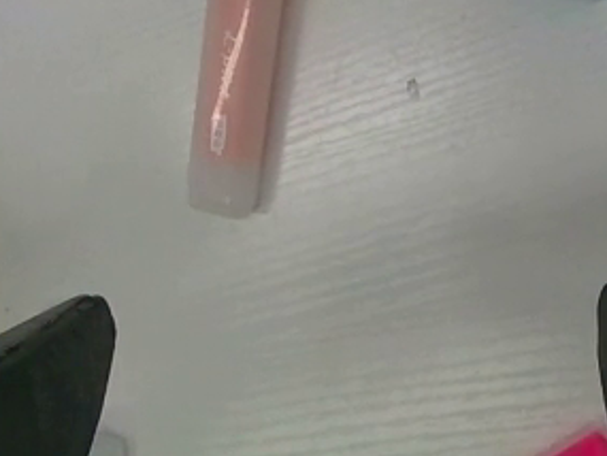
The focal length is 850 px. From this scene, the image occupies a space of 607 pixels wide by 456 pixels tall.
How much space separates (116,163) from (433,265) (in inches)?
4.59

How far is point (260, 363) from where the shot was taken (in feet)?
0.94

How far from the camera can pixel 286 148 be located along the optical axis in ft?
0.89

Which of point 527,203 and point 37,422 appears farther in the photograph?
point 527,203

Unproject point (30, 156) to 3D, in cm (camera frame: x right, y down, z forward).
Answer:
(-9.7, -2.6, 31.1)

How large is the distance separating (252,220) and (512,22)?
0.343ft

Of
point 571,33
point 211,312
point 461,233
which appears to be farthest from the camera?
point 211,312

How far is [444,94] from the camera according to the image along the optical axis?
9.78 inches

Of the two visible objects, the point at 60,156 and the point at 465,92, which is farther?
the point at 60,156

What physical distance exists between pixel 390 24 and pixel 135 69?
0.09 metres

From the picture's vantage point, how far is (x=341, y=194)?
26.6 centimetres

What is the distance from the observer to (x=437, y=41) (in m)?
0.25

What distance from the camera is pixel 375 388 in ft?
0.89

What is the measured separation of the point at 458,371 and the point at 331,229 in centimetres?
6.0

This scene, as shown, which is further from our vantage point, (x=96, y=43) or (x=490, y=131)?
(x=96, y=43)

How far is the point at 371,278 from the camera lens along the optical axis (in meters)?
0.27

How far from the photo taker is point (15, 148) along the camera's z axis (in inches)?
12.32

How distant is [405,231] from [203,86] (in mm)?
77

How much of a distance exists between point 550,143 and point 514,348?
63mm

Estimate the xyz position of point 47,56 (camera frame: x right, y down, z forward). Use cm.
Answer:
(-8.9, -6.0, 30.1)

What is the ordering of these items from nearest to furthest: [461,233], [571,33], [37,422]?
[37,422], [571,33], [461,233]

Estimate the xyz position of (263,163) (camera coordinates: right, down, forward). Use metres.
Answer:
(-0.013, -0.021, 0.274)

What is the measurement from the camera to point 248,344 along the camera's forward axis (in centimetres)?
28.8
